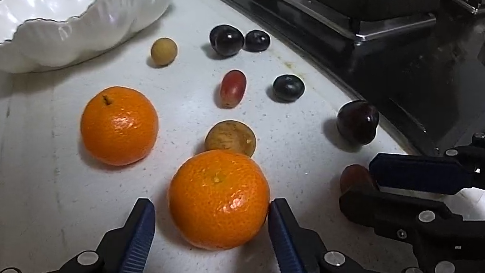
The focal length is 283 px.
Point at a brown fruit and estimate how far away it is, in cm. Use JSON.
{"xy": [230, 138], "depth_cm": 14.4}
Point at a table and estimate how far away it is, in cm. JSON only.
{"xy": [8, 187], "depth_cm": 15.6}
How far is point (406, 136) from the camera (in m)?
0.158
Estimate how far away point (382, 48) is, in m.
0.232
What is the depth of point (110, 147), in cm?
14.1
